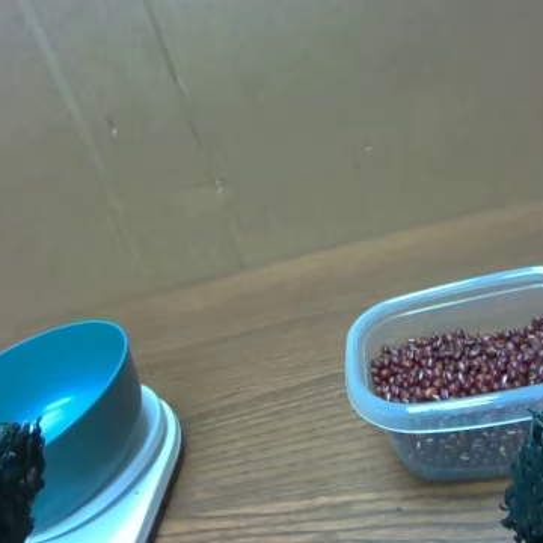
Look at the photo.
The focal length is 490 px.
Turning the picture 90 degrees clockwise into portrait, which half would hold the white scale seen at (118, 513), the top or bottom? top
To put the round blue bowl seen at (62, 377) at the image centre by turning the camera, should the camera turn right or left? left
